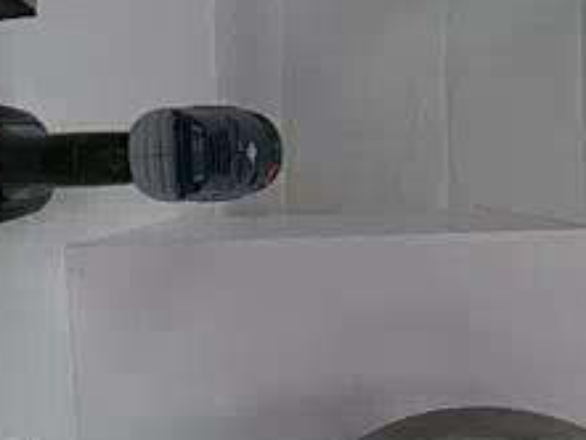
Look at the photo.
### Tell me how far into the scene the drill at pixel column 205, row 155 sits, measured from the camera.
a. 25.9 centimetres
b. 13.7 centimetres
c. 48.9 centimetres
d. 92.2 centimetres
a. 25.9 centimetres

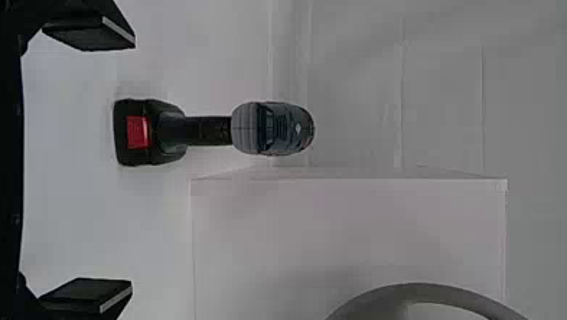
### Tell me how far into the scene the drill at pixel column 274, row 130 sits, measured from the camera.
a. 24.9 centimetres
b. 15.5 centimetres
a. 24.9 centimetres

